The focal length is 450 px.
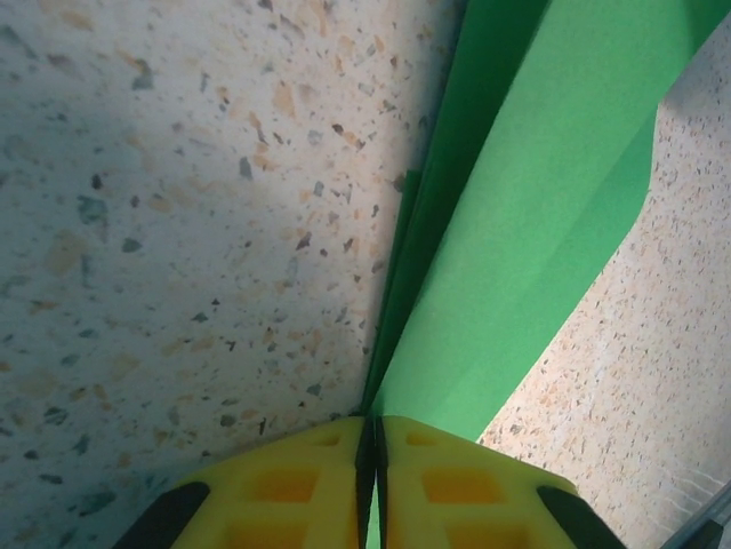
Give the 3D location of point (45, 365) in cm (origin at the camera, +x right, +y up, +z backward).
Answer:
(-4.1, -1.2, -5.6)

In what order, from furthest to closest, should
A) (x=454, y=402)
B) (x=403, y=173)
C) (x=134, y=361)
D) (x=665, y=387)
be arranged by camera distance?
(x=665, y=387)
(x=454, y=402)
(x=403, y=173)
(x=134, y=361)

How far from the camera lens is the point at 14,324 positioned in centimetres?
5.3

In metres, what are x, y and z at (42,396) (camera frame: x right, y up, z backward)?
(-0.041, -0.016, -0.056)

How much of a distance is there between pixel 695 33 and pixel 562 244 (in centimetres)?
6.3

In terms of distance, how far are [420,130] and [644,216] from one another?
0.11 meters

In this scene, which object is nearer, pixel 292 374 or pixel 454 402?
pixel 292 374

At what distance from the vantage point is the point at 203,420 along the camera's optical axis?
7.1cm

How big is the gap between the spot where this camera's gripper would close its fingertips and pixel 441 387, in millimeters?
21

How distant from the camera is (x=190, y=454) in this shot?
7.1 cm

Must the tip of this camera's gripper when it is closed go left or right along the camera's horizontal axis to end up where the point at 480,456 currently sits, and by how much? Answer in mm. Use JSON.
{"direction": "right", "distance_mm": 17}

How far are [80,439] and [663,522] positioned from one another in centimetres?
34.3

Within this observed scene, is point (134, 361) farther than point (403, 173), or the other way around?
point (403, 173)

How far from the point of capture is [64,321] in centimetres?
5.6

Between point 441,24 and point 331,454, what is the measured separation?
0.257 ft

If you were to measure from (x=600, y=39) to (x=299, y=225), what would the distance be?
8.0cm

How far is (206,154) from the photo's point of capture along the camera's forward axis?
0.202 ft

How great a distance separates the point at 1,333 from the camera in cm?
5.2

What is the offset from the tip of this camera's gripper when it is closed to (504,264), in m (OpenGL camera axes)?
(0.032, 0.036, -0.012)

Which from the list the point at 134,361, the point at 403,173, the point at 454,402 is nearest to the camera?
the point at 134,361

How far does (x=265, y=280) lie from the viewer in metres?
0.07

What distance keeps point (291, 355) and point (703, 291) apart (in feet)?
0.75

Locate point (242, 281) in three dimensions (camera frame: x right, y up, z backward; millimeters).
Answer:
(-19, -1, -69)

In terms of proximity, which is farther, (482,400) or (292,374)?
(482,400)

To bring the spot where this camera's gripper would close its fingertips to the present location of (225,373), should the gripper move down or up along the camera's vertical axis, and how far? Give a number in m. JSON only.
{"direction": "up", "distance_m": 0.018}

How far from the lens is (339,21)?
0.07 meters

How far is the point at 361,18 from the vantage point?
0.234 feet
